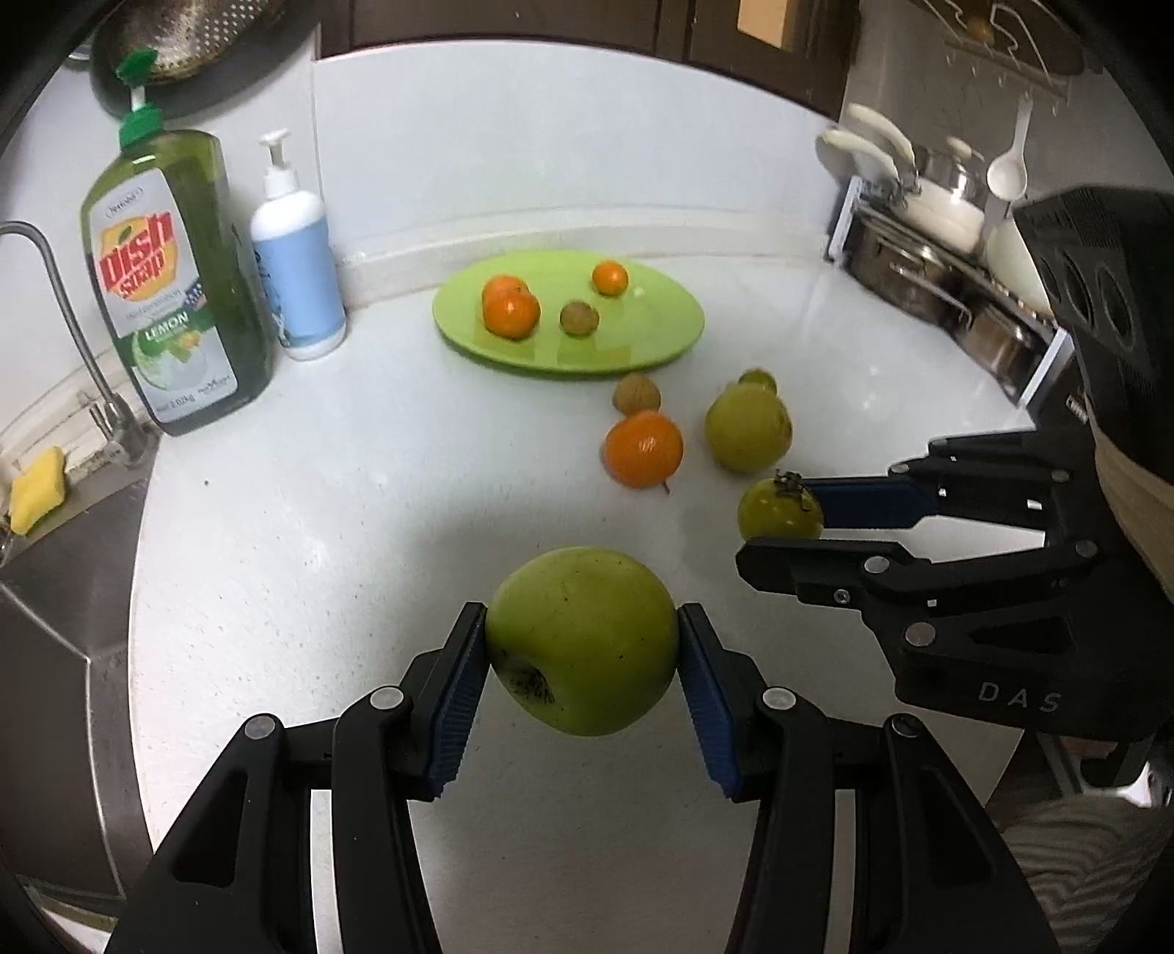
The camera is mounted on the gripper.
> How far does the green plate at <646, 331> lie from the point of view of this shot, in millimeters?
336 millimeters
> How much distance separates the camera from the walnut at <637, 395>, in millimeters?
263 millimeters
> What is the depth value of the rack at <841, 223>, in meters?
0.529 meters
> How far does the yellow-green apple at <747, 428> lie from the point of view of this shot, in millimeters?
224 millimeters
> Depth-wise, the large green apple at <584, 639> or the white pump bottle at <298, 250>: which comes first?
The large green apple
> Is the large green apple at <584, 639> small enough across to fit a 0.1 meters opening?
Yes
